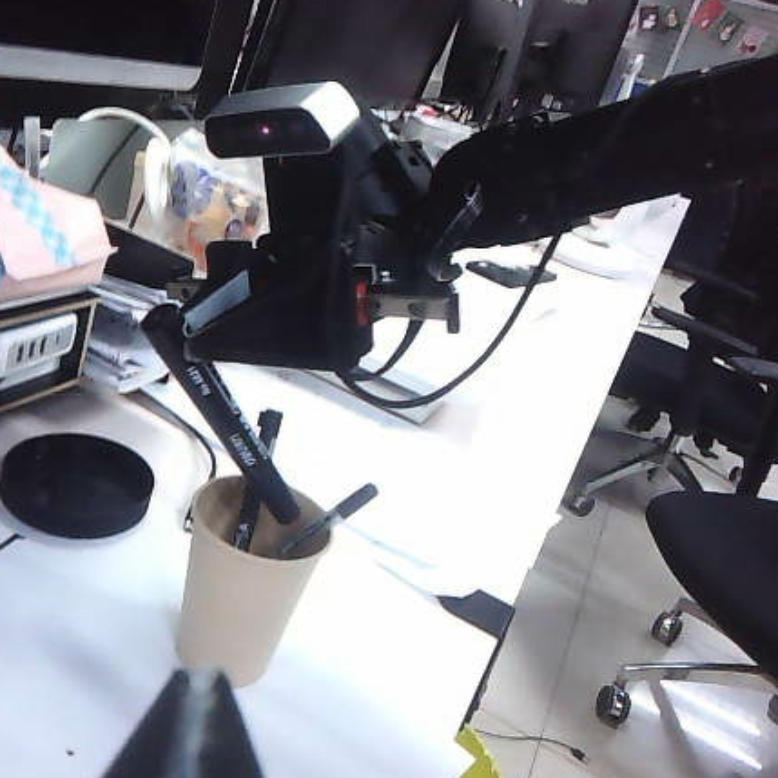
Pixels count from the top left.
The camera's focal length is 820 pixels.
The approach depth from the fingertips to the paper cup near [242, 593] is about 23.2 centimeters.
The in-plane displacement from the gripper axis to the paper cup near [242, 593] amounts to 1.3 centimeters left and 21.0 centimeters down.
